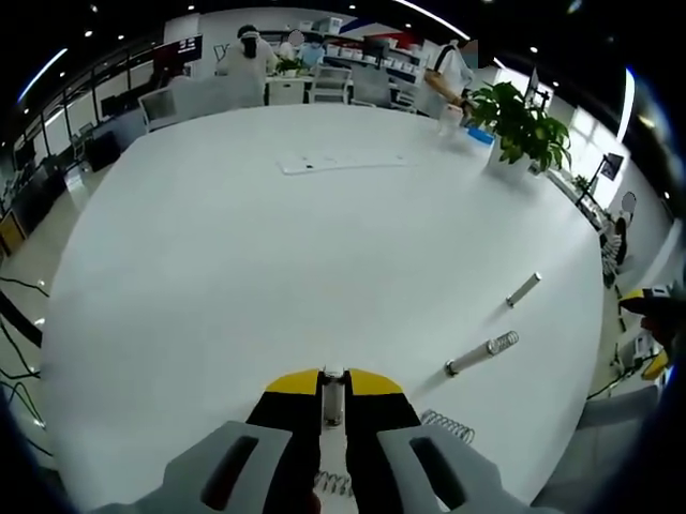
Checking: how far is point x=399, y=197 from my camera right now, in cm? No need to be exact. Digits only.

33

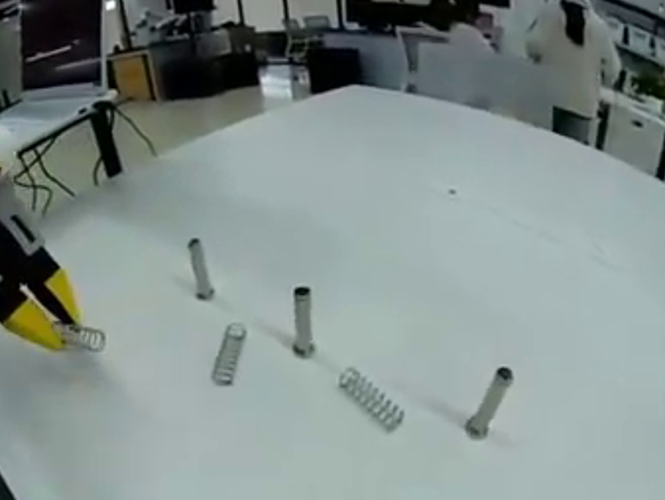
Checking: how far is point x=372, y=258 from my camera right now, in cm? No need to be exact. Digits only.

42

